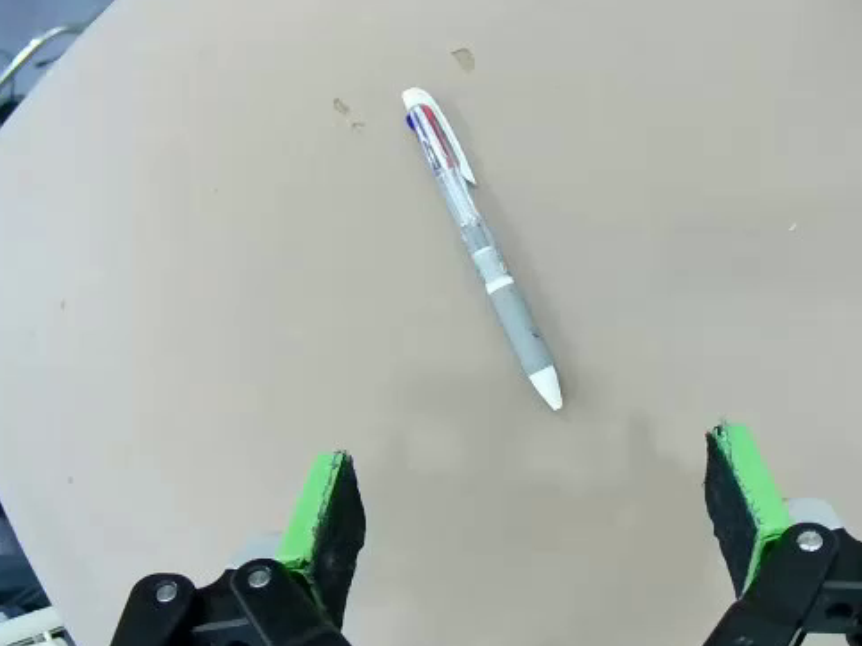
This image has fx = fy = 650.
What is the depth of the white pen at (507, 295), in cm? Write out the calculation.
Real span ≈ 14.2 cm
Edge pixels: (413, 88), (559, 408)
Apparent span = √((559 − 413)² + (408 − 88)²) = 352 px
Distance = focal length × real span ÷ apparent span = 650 × 14.2 ÷ 352 = 26.2 cm
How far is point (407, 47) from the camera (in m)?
0.27
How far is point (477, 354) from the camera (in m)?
0.25
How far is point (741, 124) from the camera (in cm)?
24.3
